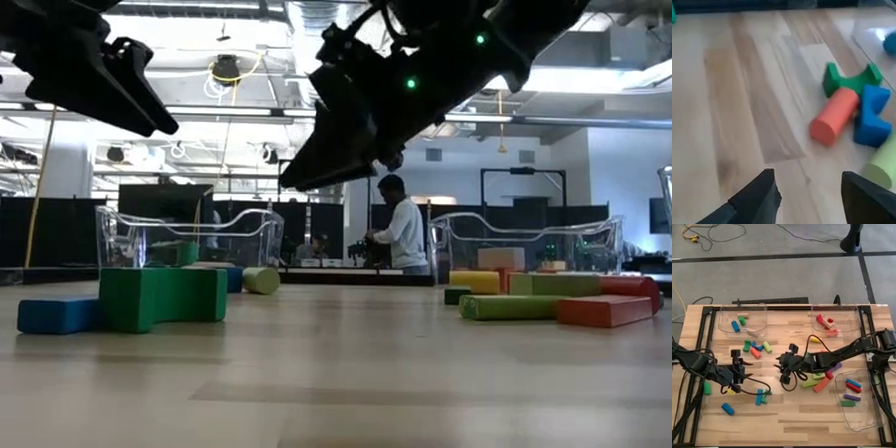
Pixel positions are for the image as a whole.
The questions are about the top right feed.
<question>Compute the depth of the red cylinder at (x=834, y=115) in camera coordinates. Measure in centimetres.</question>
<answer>Approximately 24.6 centimetres</answer>
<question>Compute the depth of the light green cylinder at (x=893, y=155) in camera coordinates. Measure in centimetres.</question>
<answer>Approximately 22.4 centimetres</answer>
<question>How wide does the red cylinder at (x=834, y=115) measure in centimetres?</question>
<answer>Approximately 2.7 centimetres</answer>
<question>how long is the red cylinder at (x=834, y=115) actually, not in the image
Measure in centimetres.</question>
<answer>Approximately 6.7 centimetres</answer>
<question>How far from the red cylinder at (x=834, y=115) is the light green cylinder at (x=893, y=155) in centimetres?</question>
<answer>Approximately 6.4 centimetres</answer>
